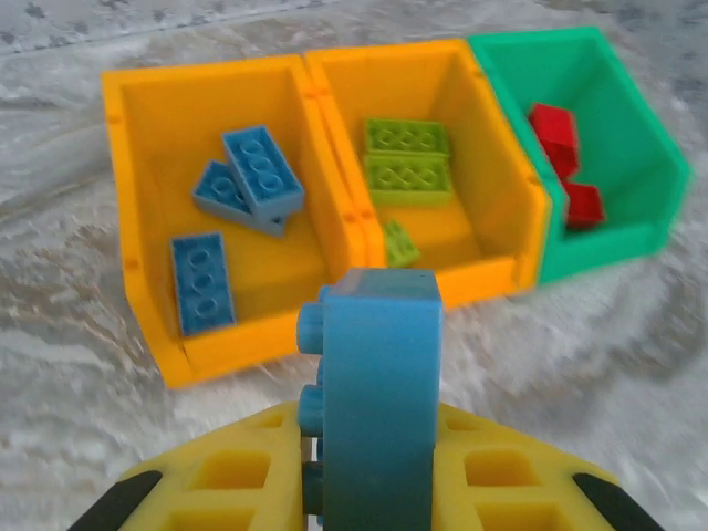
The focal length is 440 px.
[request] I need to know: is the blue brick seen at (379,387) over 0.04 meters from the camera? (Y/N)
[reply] Y.
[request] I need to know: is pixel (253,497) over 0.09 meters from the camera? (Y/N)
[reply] N.
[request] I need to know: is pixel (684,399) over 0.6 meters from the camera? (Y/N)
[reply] N.
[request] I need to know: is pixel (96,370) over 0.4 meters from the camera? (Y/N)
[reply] N.
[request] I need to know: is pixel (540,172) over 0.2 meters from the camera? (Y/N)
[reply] Y.
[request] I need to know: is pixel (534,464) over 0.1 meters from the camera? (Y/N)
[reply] N.
